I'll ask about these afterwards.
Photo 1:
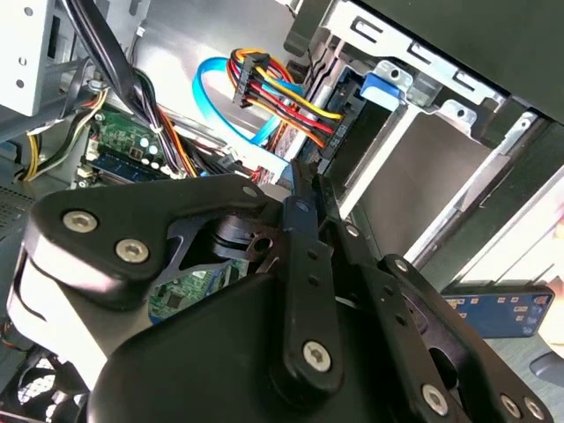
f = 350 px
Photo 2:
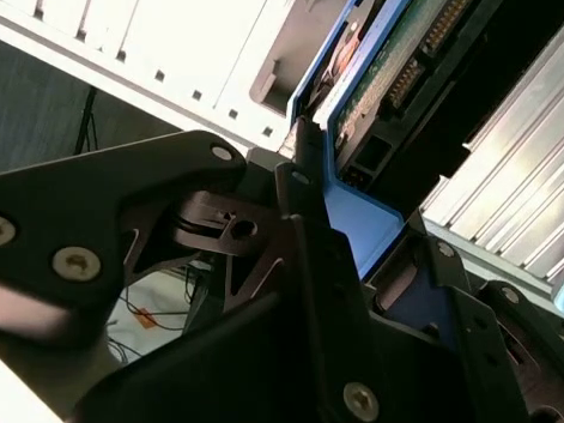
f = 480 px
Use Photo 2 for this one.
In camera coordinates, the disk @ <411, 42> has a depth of 12.2 centimetres.
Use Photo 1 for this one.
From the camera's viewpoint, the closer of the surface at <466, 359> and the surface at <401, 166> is the surface at <466, 359>.
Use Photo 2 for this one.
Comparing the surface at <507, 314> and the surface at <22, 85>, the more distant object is the surface at <22, 85>.
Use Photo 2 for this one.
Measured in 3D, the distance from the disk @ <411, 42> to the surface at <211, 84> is 37.5 centimetres.
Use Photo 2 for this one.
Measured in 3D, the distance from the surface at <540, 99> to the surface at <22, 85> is 130.7 centimetres.
